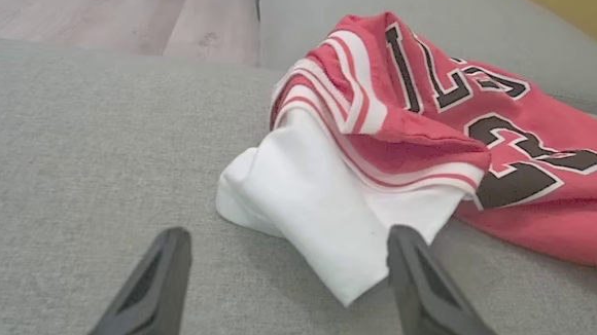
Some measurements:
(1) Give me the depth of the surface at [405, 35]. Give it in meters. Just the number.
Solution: 0.307
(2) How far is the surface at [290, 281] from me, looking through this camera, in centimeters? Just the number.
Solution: 21.5
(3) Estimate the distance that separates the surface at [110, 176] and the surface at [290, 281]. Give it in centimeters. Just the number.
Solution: 11.0
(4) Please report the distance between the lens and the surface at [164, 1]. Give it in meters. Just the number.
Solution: 1.843
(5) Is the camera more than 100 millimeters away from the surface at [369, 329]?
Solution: Yes
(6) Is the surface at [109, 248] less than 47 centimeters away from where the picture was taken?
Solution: Yes
